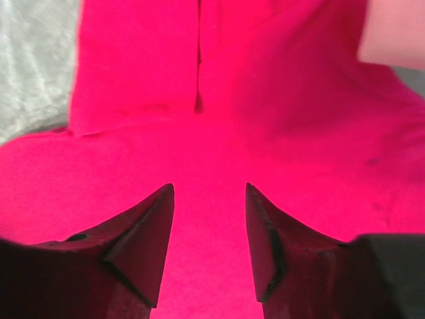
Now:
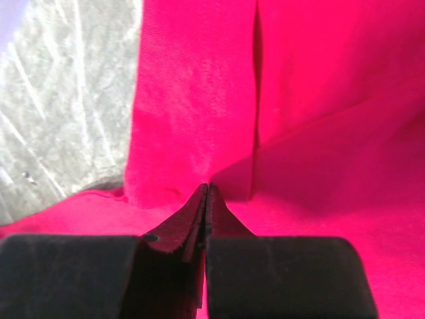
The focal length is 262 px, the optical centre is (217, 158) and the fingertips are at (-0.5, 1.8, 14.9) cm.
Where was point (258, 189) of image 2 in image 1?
[202, 104]
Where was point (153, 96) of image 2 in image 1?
[99, 17]
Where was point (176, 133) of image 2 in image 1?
[125, 54]
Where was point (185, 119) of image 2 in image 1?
[133, 39]
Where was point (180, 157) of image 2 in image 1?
[128, 79]
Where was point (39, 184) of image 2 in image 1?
out of view
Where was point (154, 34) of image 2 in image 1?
out of view
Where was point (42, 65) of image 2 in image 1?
out of view
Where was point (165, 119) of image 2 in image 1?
[112, 41]
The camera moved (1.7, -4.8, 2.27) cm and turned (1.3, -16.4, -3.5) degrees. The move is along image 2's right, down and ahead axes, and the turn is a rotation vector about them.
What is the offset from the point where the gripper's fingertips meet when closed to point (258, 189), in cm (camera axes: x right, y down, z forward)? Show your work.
Match in image 1: (202, 104)
Lens distortion: small
With the camera's turn undone = (202, 104) rotated by (-1.3, 16.4, 3.5) degrees = (281, 110)
Disparity in y = 110 - 189 = -79 px
Pixels from centre = 110 - 158 = -48 px
Depth = (focal length * move down - pixels from centre * move ahead) / disparity = (262 * (-4.8) - (-48) * 2.27) / (-79) = (-1257.6 - (-108.96)) / (-79) = -1148.64 / (-79) = 14.5 cm
Right of the camera = (x - centre x) * depth / focal length = (258 - 217) * 14.5 / 262 = 2.3 cm
Down from the camera = (y - centre y) * depth / focal length = (189 - 158) * 14.5 / 262 = 1.7 cm
Offset = (right, down, depth) - fingertips = (2.3, 1.7, 14.5) - (-0.5, 1.8, 14.9) = (2.8, -0.1, -0.4) cm
If I closed now, would that point be between the fingertips? maybe
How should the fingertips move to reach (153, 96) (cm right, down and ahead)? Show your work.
Match in image 1: (99, 17)
Lens distortion: small
With the camera's turn undone = (99, 17) rotated by (-1.3, 16.4, 3.5) degrees = (189, 31)
Disparity in y = 31 - 96 = -65 px
Pixels from centre = 31 - 158 = -127 px
Depth = (focal length * move down - pixels from centre * move ahead) / disparity = (262 * (-4.8) - (-127) * 2.27) / (-65) = (-1257.6 - (-288.29)) / (-65) = -969.31 / (-65) = 14.9 cm
Right of the camera = (x - centre x) * depth / focal length = (153 - 217) * 14.9 / 262 = -3.6 cm
Down from the camera = (y - centre y) * depth / focal length = (96 - 158) * 14.9 / 262 = -3.5 cm
Offset = (right, down, depth) - fingertips = (-3.6, -3.5, 14.9) - (-0.5, 1.8, 14.9) = (-3.1, -5.3, 0.0) cm
If I closed now, would that point be between the fingertips? no
